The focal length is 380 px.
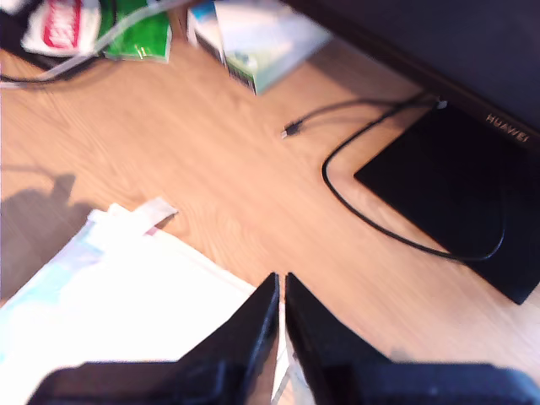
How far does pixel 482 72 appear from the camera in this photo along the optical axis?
0.27 meters

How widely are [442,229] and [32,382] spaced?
0.36m

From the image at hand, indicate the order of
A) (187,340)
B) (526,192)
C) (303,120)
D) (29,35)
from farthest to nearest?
(29,35)
(303,120)
(526,192)
(187,340)

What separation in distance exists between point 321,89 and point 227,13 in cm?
14.3

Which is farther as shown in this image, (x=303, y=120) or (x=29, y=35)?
(x=29, y=35)

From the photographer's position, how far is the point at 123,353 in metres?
0.31

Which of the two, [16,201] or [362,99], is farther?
[362,99]

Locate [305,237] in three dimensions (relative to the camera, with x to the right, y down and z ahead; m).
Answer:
(0.028, 0.031, 0.355)

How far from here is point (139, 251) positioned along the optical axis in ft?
1.16

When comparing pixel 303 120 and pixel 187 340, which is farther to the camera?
pixel 303 120

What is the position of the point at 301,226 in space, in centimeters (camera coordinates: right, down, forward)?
(2.5, 2.1, 36.2)

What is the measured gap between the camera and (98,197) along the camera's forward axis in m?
0.39

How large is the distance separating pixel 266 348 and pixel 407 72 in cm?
28.5

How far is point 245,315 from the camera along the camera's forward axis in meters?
0.10

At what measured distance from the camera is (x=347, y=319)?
0.31 meters

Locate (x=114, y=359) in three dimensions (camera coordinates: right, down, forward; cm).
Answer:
(-12.8, 12.3, 30.4)

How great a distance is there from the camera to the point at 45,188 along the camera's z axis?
1.306 feet

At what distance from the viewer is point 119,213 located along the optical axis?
0.38 m

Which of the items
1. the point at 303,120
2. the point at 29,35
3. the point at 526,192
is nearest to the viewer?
the point at 526,192

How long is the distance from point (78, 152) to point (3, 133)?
102mm

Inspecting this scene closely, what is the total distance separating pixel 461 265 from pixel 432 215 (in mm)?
50

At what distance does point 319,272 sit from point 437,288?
100mm

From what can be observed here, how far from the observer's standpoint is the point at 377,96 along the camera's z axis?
0.45 metres
